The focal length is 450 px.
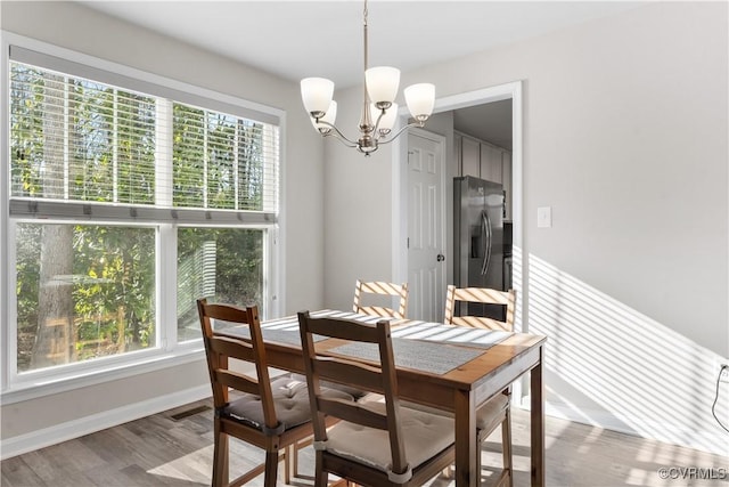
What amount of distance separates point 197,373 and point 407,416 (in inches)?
82.4

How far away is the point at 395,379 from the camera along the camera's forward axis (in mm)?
1384

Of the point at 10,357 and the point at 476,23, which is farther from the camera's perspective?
the point at 476,23

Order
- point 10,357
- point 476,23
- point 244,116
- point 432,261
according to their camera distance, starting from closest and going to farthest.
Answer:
point 10,357, point 476,23, point 244,116, point 432,261

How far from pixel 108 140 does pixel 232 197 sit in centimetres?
97

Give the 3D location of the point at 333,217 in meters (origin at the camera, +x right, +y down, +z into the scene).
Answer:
(-0.29, -0.25, 4.25)

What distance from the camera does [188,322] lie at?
3318 mm

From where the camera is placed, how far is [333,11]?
2.76 m

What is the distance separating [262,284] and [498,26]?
2.63m

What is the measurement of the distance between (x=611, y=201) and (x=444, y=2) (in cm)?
157

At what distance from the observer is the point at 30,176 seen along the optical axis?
252 cm

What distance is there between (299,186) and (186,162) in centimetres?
108

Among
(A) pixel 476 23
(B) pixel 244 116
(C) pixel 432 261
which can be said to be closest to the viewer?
(A) pixel 476 23

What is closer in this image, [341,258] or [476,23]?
[476,23]

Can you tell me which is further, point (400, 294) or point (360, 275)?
point (360, 275)

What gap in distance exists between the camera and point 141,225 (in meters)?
3.01

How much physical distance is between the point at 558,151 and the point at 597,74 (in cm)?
51

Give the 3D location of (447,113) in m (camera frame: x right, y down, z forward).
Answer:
(0.86, -1.34, 4.69)

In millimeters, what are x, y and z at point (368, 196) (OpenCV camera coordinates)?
(35, -413, 4008)

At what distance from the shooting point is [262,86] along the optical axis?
376 centimetres

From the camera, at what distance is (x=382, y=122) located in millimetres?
2166

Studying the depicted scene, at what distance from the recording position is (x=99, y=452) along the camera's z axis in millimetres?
2467

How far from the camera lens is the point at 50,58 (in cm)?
257
